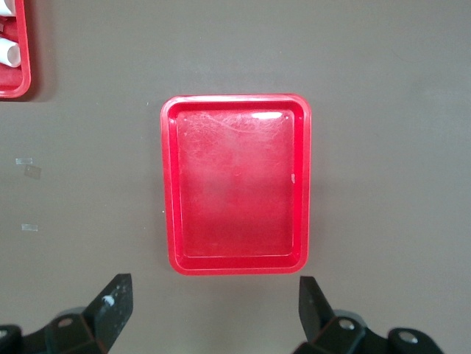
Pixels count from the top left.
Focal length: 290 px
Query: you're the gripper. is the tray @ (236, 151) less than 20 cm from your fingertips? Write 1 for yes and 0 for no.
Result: 0
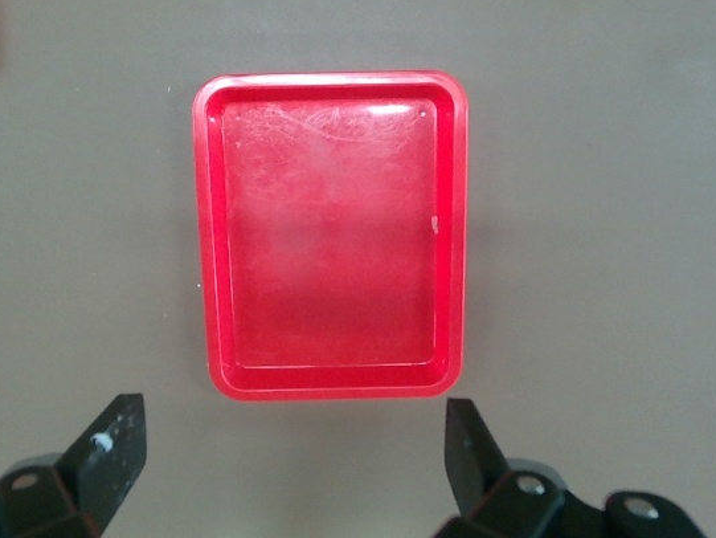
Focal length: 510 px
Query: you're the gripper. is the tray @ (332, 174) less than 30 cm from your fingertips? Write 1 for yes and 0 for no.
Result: 0
